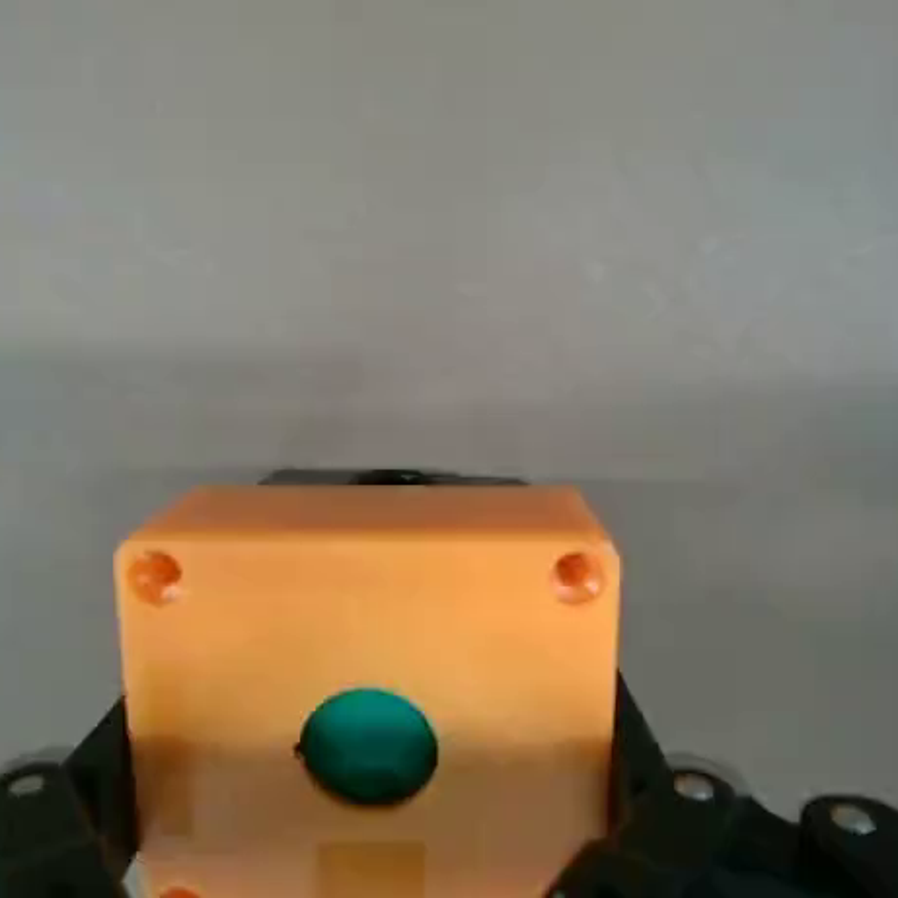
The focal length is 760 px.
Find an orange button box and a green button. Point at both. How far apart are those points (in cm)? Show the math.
Orange button box: at (367, 673), depth ~ 11.6 cm
Green button: at (367, 747), depth ~ 11.8 cm
Gap across the image ~ 1.2 cm
Depth gap = 11.8 - 11.6 = 0.2 cm
Distance = sqrt(gap across the image**2 + depth gap**2) = sqrt(1.2**2 + 0.2**2) = 1.2 cm
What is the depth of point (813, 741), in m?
0.207
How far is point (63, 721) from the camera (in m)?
0.206
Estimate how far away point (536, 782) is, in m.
0.118
